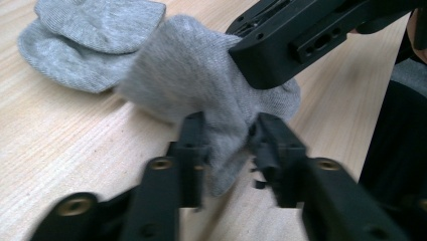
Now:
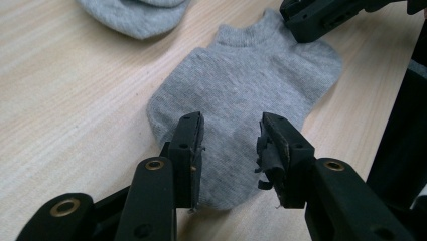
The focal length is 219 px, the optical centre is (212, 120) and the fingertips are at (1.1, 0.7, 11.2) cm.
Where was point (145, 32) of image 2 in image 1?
[100, 86]
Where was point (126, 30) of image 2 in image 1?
[79, 87]
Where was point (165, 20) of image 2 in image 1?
[125, 68]
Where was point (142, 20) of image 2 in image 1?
[97, 73]
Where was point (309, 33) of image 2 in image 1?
[273, 69]
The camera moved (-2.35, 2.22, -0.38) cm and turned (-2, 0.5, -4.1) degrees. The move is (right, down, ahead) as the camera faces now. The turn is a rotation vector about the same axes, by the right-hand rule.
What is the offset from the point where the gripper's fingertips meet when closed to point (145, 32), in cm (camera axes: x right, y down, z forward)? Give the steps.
Match in image 1: (100, 86)
Lens distortion: small
With the camera's turn undone = (100, 86) rotated by (2, -0.5, 4.1) degrees = (100, 70)
Disparity in x = 100 - 145 = -45 px
Pixels from centre = 100 - 212 = -112 px
Depth = (focal length * move right - pixels from centre * move ahead) / disparity = (219 * (-2.35) - (-112) * (-0.38)) / (-45) = (-514.65 - 42.56) / (-45) = -557.21 / (-45) = 12.4 cm
Right of the camera = (x - centre x) * depth / focal length = (145 - 212) * 12.4 / 219 = -3.8 cm
Down from the camera = (y - centre y) * depth / focal length = (32 - 120) * 12.4 / 219 = -5.0 cm
Offset = (right, down, depth) - fingertips = (-3.8, -5.0, 12.4) - (1.1, 0.7, 11.2) = (-4.9, -5.7, 1.2) cm
Between the fingers? no
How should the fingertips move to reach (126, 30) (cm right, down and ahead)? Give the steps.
Match in image 1: (79, 87)
Lens distortion: small
With the camera's turn undone = (79, 87) rotated by (2, -0.5, 4.1) degrees = (78, 69)
Disparity in x = 78 - 126 = -48 px
Pixels from centre = 78 - 212 = -134 px
Depth = (focal length * move right - pixels from centre * move ahead) / disparity = (219 * (-2.35) - (-134) * (-0.38)) / (-48) = (-514.65 - 50.92) / (-48) = -565.57 / (-48) = 11.8 cm
Right of the camera = (x - centre x) * depth / focal length = (126 - 212) * 11.8 / 219 = -4.6 cm
Down from the camera = (y - centre y) * depth / focal length = (30 - 120) * 11.8 / 219 = -4.8 cm
Offset = (right, down, depth) - fingertips = (-4.6, -4.8, 11.8) - (1.1, 0.7, 11.2) = (-5.7, -5.5, 0.6) cm
Between the fingers? no
